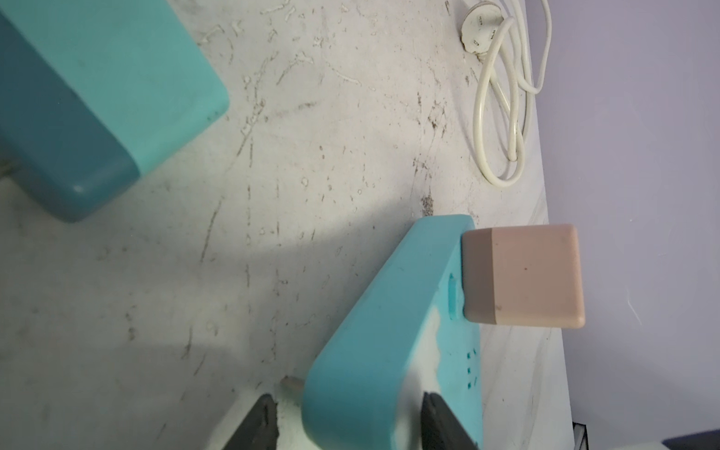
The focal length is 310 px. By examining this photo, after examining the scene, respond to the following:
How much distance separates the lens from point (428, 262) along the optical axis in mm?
138

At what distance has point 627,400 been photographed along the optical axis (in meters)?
0.471

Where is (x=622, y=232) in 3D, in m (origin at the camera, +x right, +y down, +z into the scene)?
(0.385, 0.011, 0.467)

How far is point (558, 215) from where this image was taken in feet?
1.674

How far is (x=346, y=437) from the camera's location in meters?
0.084

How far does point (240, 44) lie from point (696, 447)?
0.224 metres

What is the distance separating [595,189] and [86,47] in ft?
1.931

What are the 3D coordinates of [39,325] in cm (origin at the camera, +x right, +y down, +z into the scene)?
(-7.5, 2.2, 6.9)

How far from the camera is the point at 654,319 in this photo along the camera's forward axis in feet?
1.478

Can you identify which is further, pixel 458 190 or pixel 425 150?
pixel 458 190

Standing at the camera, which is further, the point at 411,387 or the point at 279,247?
the point at 279,247

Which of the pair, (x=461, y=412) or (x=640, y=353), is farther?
(x=640, y=353)

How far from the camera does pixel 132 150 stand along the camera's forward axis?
0.065m

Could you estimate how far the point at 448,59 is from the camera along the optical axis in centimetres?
25.6

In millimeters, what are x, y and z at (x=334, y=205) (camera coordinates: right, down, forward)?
(-12, -8, 144)

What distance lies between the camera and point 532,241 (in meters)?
0.144

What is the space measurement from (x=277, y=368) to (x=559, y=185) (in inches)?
21.19

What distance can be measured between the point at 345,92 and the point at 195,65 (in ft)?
0.298

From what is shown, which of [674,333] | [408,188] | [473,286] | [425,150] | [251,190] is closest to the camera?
[251,190]

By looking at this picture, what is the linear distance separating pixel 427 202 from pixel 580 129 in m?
0.426

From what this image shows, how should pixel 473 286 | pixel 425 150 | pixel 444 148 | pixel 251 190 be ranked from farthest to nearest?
pixel 444 148 > pixel 425 150 > pixel 473 286 > pixel 251 190

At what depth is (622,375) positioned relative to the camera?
473 millimetres

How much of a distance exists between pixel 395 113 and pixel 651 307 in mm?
503
